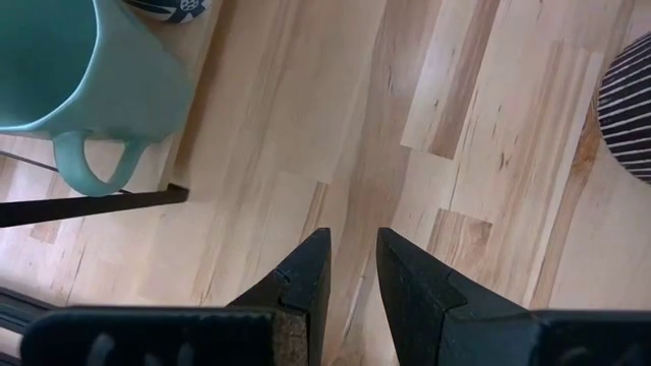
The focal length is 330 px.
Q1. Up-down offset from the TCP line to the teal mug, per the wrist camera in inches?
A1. 1.9 inches up.

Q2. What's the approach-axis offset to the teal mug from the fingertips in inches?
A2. ~2.2 inches.

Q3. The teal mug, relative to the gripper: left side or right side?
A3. Left.

